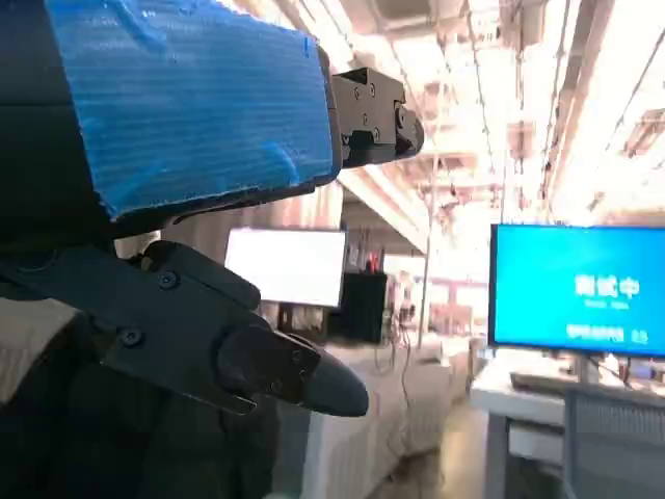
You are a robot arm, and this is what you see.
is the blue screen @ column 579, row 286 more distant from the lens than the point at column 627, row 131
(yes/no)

no

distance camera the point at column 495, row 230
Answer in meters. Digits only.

1.289

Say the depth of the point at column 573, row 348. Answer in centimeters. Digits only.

116.0

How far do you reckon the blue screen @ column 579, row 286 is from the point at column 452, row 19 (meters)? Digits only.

2.793

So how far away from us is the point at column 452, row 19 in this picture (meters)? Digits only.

3.192

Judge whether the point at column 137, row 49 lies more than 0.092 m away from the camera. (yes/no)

no

